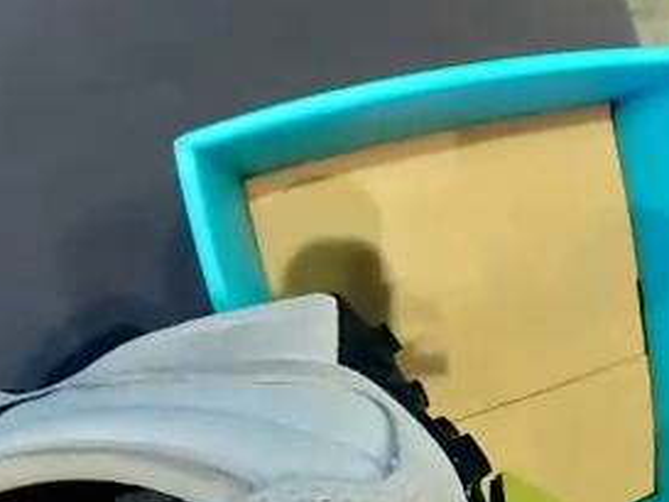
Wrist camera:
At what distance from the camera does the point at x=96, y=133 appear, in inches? 13.6 inches
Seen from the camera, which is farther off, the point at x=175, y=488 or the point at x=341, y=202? The point at x=341, y=202
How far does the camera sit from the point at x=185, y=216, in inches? 13.8 inches
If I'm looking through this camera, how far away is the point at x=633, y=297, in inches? 14.1 inches
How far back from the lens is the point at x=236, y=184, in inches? 12.7 inches
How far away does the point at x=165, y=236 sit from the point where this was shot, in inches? 13.8 inches
